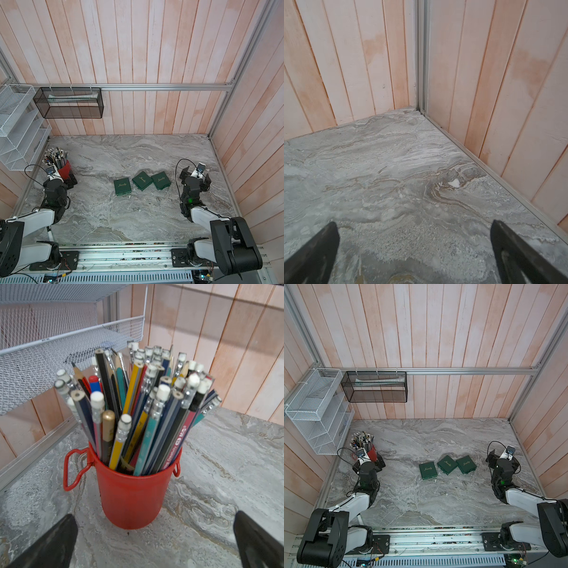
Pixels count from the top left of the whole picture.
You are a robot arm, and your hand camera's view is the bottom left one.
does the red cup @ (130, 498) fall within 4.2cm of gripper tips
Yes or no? no
